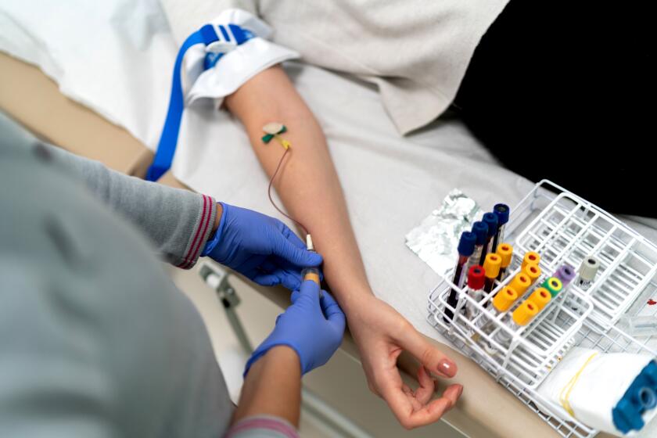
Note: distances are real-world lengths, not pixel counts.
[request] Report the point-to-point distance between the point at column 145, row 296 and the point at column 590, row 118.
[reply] 54.4 centimetres
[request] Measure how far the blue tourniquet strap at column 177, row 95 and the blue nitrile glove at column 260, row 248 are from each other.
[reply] 28.8 centimetres
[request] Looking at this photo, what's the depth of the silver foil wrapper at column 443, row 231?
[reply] 86.0 centimetres
